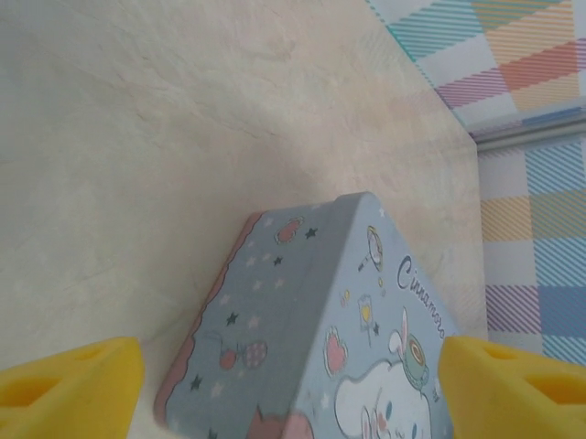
remaining fingertip advance to the pale blue rectangular cartoon-printed tin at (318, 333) = 32 millimetres
the pale blue rectangular cartoon-printed tin horizontal offset from tool tip = right: 10 millimetres
